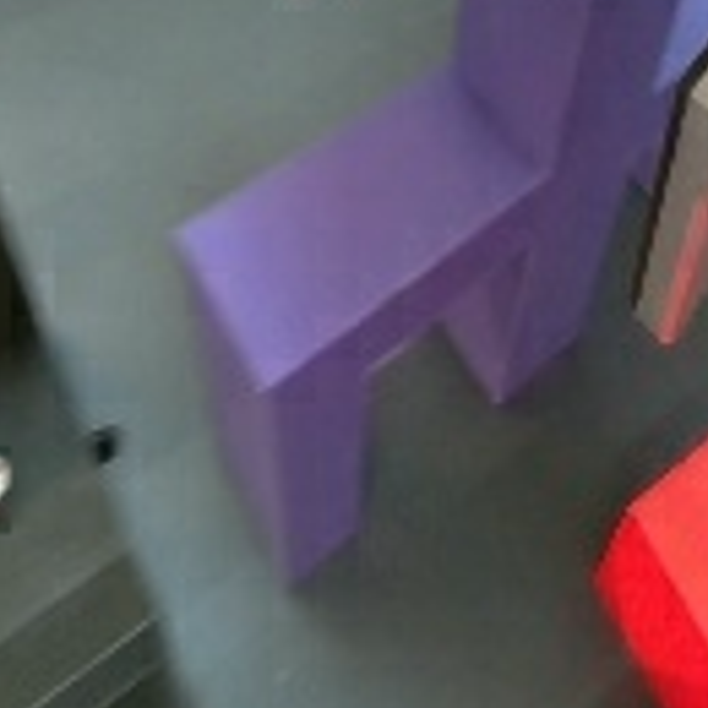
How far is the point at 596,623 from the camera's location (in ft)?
0.64

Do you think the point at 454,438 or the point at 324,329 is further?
the point at 454,438

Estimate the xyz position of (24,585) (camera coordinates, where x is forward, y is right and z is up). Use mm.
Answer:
(190, -69, -37)

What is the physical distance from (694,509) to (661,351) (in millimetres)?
57

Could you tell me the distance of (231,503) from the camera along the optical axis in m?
0.20

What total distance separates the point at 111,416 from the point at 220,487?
0.03 meters

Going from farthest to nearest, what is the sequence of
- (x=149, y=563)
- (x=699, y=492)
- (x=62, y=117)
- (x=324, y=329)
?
1. (x=62, y=117)
2. (x=149, y=563)
3. (x=699, y=492)
4. (x=324, y=329)

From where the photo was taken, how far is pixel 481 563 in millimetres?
200

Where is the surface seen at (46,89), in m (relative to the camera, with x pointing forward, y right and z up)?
(0.256, -0.090, 0.059)

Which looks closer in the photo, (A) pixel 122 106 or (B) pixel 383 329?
(B) pixel 383 329

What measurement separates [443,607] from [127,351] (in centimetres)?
9.2

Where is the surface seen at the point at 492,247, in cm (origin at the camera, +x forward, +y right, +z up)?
(16.3, 2.7, 1.6)

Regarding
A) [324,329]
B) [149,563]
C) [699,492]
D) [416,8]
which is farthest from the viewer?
[416,8]

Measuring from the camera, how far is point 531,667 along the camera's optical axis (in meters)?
0.19

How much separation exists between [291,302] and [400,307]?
2.0cm

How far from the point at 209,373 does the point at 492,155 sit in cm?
6.6

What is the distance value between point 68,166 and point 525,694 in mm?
162

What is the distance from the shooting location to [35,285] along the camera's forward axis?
228 mm

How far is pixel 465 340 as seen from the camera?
0.712 feet

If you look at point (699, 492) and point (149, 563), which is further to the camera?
point (149, 563)

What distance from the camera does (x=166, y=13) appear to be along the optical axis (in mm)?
270

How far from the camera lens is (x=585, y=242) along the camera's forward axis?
191mm

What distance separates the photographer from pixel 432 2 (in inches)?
10.88
